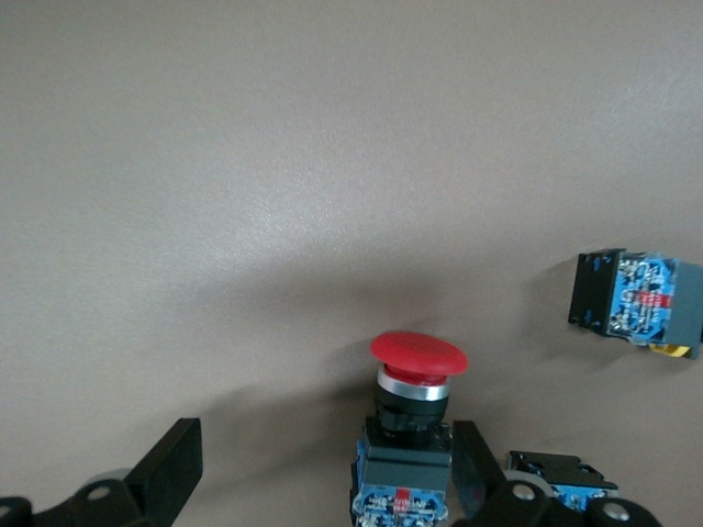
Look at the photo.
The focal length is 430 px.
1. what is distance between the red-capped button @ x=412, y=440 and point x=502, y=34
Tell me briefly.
Straight-line distance, the red-capped button @ x=412, y=440 to point x=502, y=34: 177 millimetres.
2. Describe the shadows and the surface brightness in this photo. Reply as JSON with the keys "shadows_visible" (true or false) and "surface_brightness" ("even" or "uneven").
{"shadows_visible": true, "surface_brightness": "uneven"}
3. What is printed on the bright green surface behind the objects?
The surface is plain grey-beige, not green.
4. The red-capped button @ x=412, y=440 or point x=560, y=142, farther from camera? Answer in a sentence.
Comparing point x=560, y=142 and the red-capped button @ x=412, y=440, the more distant object is point x=560, y=142.
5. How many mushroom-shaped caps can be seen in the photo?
There is one mushroom-shaped cap in view.
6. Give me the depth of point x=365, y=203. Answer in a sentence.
The distance between the lens and point x=365, y=203 is 186 millimetres.
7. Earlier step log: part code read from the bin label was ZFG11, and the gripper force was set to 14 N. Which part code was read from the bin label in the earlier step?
The part code read from the bin label was ZFG11.
